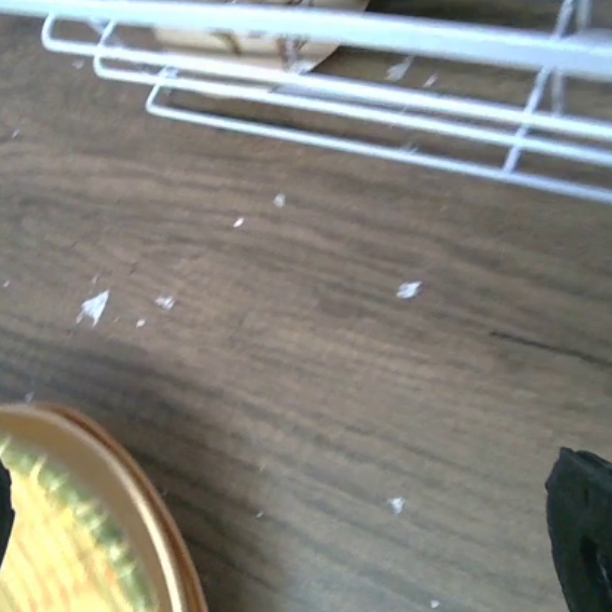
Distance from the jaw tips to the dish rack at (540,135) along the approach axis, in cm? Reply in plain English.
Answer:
The forward distance from the fingertips along the gripper's pointing direction to the dish rack at (540,135) is 17.4 centimeters.
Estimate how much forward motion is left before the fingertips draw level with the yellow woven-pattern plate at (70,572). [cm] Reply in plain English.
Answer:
To be level with the yellow woven-pattern plate at (70,572), the gripper must still advance 7.0 centimeters.
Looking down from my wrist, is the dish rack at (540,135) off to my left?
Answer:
No
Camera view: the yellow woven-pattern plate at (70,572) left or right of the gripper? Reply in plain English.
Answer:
The yellow woven-pattern plate at (70,572) lies to the gripper's left.
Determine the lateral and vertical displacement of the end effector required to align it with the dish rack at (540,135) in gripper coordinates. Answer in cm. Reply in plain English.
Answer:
Aligning the claw with the dish rack at (540,135) in the tool frame takes 11.0 centimeters to the right and 2.3 centimeters up.
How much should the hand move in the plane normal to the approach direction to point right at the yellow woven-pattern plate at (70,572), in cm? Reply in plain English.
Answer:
To center the yellow woven-pattern plate at (70,572) on the tool axis, the gripper moves 7.5 centimeters to the left and 11.5 centimeters down.
